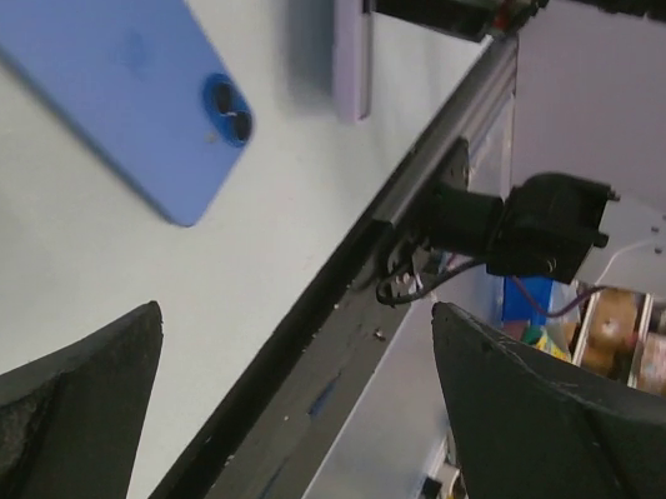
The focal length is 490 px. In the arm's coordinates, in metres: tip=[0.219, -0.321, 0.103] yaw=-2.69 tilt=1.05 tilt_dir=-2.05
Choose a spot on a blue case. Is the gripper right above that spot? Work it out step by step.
Blue case: at (98, 28)
Spot straight below the gripper: (109, 256)
Error right in the image ≈ 0.003 m
Error up in the image ≈ 0.086 m
Image right, in the arm's axes = (cos(yaw), sin(yaw)) = (cos(-2.69), sin(-2.69)) = (-0.900, -0.436)
Image up, in the arm's axes = (-sin(yaw), cos(yaw)) = (0.436, -0.900)
Move = error right · image right + error up · image up = 0.003 · (-0.900, -0.436) + 0.086 · (0.436, -0.900) = (0.035, -0.079) m
Target = tip + move = (0.219, -0.321) + (0.035, -0.079) = (0.254, -0.400) m
Length of the move = √(0.035² + (-0.079)²) = 0.086 m
Lined up (within 0.02 m)? 0.086 ≥ 0.02, so no
